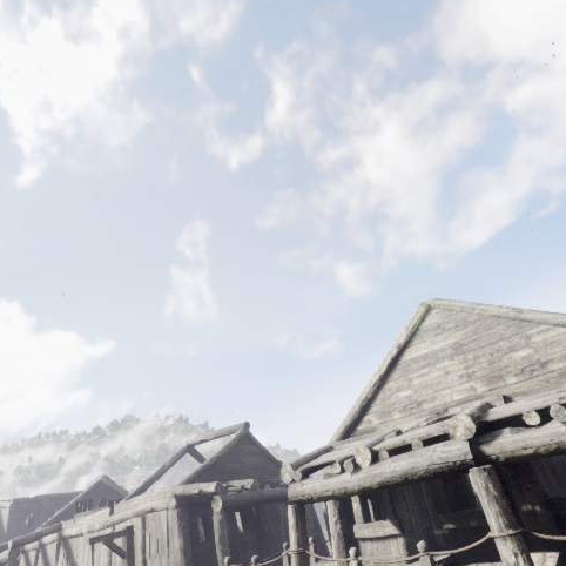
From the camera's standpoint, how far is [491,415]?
299 inches

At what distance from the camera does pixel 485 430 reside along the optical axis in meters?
8.67

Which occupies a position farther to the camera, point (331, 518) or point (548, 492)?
point (548, 492)

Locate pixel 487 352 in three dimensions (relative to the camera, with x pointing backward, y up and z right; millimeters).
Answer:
(-9589, -1829, 5056)

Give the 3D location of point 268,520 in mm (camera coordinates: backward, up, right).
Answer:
(-17088, -11542, -732)

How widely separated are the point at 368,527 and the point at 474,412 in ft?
15.0

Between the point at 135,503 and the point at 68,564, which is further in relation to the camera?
the point at 68,564

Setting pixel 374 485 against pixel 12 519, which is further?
pixel 12 519

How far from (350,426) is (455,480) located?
3180 millimetres

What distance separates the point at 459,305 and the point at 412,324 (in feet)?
4.31

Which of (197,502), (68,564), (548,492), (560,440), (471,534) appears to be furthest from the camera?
(548,492)

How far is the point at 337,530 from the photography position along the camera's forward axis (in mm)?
9729

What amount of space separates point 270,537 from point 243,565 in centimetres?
813

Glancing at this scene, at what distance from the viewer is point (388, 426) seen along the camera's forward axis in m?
10.6

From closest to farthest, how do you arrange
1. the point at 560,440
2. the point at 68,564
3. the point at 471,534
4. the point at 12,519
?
the point at 560,440
the point at 471,534
the point at 68,564
the point at 12,519

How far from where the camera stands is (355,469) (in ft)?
27.2

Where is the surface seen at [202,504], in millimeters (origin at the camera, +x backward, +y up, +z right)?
(-14706, -9327, -3375)

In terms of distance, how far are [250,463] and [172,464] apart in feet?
15.7

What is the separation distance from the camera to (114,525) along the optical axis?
613 inches

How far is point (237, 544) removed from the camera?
1450cm

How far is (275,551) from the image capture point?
1626cm

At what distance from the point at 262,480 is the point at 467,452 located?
12.8 m

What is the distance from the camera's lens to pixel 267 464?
19.3 m
